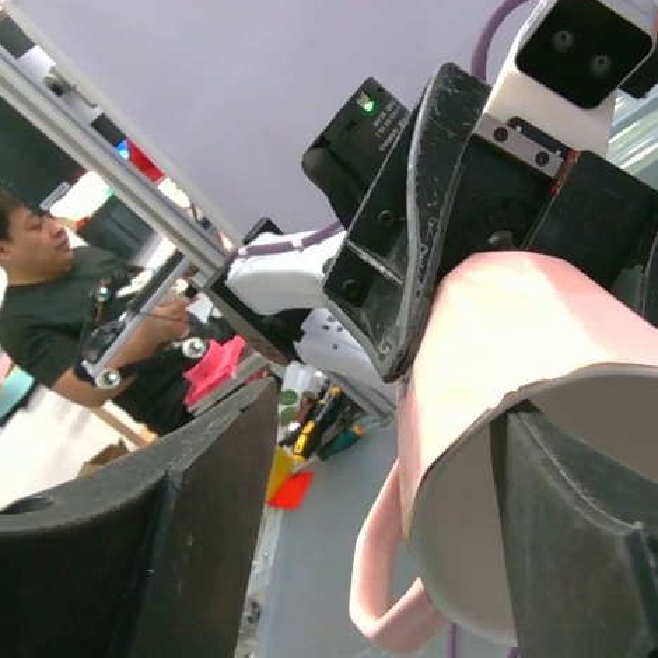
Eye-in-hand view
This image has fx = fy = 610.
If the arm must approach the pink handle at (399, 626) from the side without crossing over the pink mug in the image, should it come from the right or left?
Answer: Left.
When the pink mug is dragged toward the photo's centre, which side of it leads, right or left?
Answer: Left.
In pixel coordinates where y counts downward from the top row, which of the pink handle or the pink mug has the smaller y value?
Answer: The pink mug.
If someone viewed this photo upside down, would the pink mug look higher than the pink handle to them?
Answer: No.
